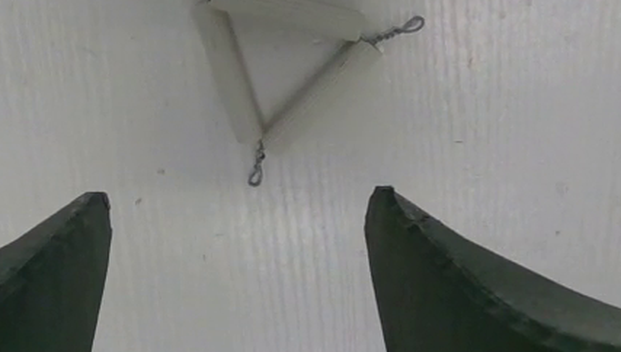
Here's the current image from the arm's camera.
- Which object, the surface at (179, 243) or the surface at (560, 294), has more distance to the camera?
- the surface at (179, 243)
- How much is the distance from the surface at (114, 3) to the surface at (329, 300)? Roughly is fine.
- around 15 centimetres
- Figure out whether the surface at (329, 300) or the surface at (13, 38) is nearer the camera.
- the surface at (13, 38)
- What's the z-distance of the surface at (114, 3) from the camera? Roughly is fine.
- around 23 centimetres
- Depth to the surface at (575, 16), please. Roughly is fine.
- around 23 centimetres
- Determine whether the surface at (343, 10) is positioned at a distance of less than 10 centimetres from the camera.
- no
